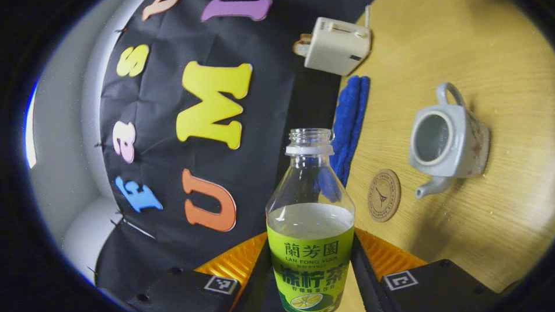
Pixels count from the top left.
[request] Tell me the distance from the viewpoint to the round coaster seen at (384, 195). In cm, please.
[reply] 22.7 cm from the camera.
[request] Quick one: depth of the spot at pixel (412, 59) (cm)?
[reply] The spot at pixel (412, 59) sits about 18.7 cm away.
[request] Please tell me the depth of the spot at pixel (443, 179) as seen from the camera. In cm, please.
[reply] It's about 9.4 cm away.
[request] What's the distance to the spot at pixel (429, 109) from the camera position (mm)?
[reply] Looks like 97 mm.
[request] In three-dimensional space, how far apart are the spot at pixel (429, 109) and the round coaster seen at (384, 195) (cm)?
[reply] Approximately 17.2 cm.
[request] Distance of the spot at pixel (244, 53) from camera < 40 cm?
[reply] No
